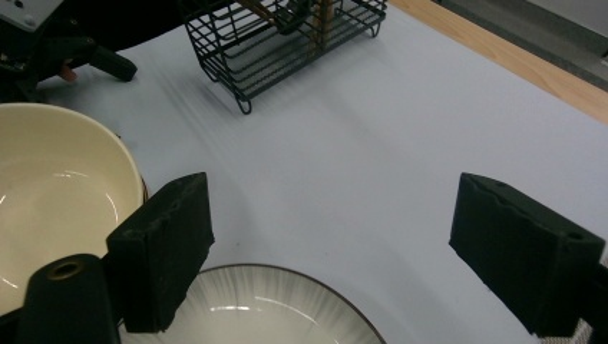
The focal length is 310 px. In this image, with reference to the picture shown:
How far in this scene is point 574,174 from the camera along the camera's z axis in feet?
0.883

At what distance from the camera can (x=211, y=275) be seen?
0.190 m

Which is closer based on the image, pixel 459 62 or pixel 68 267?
pixel 68 267

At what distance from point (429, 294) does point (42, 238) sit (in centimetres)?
26.1

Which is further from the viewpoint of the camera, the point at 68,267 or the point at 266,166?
the point at 266,166

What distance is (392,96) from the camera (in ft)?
1.060

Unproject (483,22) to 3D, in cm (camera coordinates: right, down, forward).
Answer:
(86.1, -71.0, 147.1)

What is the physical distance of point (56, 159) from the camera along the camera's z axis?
203mm

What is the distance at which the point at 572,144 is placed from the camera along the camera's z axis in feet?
0.941

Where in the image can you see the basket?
(287, 43)

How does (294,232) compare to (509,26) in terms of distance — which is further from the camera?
(509,26)

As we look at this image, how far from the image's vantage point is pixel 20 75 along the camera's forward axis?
0.812 ft

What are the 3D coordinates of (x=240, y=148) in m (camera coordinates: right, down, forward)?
(-0.058, -0.021, 0.290)

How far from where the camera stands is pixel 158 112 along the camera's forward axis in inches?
12.51

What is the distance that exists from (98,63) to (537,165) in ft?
1.431

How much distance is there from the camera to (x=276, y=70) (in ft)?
1.101

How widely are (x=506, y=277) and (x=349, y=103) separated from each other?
261 millimetres

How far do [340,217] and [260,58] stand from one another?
0.205 meters
